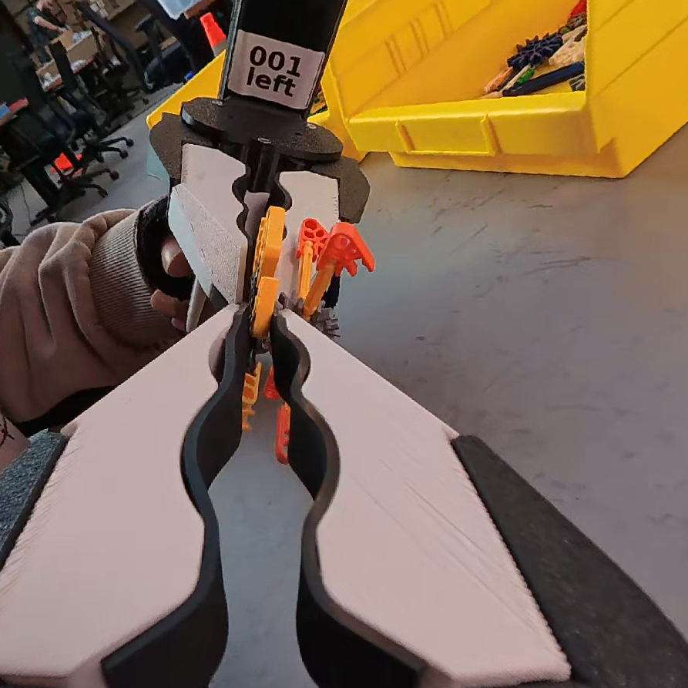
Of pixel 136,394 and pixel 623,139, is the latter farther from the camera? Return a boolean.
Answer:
True
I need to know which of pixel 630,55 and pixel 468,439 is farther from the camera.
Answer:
Pixel 630,55
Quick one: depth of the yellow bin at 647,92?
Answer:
About 0.315 m
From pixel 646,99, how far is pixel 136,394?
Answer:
About 0.300 m
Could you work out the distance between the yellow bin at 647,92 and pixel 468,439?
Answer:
About 0.277 m
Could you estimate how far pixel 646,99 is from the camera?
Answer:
About 0.316 m
